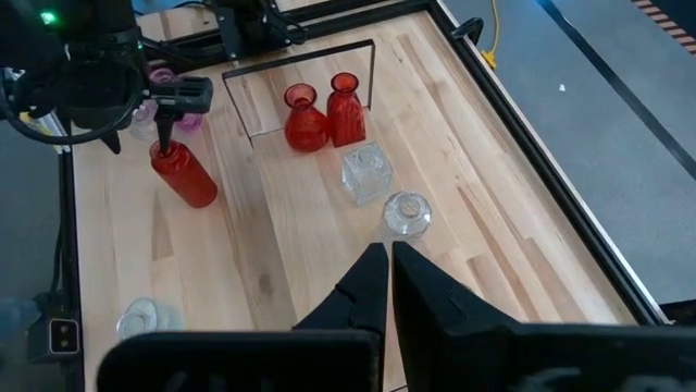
Kindly provide the distance between point (335,133) and point (595,54).
[a] 2.91 m [b] 2.01 m
b
Point (512,242) or point (670,44): which one is farther away from the camera?
[a] point (512,242) [b] point (670,44)
b
What's the distance to point (268,26) from the camera position?
[a] 0.36 m [b] 0.67 m [c] 0.20 m
b
Which is farther from the spot the photo was taken from, point (335,133) or point (492,137)?
[a] point (335,133) [b] point (492,137)
b
